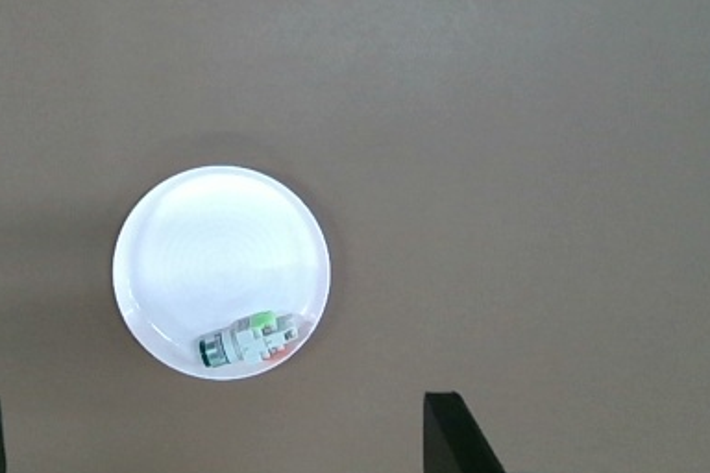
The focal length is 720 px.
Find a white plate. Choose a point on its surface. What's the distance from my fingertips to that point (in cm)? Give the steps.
Where the fingertips would meet: pixel (213, 409), depth: about 16.4 cm
White plate: pixel (222, 246), depth: about 62.0 cm
Forward = object depth - fingertip depth = 62.0 - 16.4 = 45.6 cm
Right of the fingertips: about -2.2 cm
Down from the fingertips: about 2.5 cm
Total distance = sqrt(forward^2 + right^2 + down^2) = sqrt(45.6^2 + (-2.2)^2 + 2.5^2) = 45.7 cm
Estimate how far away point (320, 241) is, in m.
0.610
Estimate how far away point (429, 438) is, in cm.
14.7
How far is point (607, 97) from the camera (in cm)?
61.0
